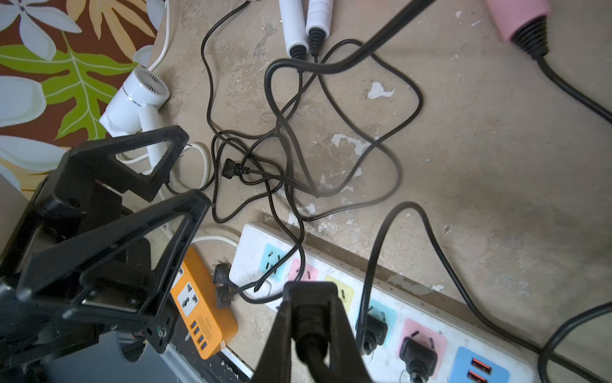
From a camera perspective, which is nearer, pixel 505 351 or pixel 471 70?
pixel 505 351

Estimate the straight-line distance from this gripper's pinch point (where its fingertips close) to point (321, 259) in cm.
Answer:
14.8

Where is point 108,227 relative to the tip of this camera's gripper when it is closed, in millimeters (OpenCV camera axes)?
(-101, -33, 14)

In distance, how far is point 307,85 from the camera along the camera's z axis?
1.003ft

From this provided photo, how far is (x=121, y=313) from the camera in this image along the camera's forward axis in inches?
4.71

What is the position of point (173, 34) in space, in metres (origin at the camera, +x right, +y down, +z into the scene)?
(-0.297, -0.330, 0.486)

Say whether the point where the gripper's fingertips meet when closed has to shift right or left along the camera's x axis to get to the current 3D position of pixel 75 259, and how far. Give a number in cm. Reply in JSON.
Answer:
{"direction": "left", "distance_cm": 10.7}

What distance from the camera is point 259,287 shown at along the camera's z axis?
0.805ft

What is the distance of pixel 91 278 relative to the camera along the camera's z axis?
0.106 meters

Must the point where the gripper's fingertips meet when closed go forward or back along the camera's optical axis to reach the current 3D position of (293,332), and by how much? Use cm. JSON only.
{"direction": "back", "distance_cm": 2.0}

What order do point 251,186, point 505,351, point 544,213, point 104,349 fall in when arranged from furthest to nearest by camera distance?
point 104,349
point 251,186
point 544,213
point 505,351

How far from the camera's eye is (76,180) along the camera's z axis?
0.155 metres

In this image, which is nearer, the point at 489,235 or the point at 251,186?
the point at 489,235

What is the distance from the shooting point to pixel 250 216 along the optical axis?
327mm

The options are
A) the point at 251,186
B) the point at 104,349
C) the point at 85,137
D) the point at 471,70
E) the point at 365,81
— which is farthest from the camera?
the point at 85,137

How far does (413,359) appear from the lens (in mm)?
175

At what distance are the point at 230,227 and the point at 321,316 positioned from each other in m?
0.287

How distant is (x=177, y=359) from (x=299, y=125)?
1.312 ft

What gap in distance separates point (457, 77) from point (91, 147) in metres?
0.352

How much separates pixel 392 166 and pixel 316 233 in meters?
0.119

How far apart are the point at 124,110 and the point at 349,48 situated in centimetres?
44.0

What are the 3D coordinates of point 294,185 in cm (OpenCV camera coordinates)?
(-1.4, -0.7, 30.0)

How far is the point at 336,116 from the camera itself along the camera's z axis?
28.8 centimetres

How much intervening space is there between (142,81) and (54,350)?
1.328 feet

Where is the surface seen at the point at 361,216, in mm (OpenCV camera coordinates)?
(69, 28, 258)

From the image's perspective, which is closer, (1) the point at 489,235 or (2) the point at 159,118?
(1) the point at 489,235

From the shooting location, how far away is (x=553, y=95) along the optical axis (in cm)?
19.9
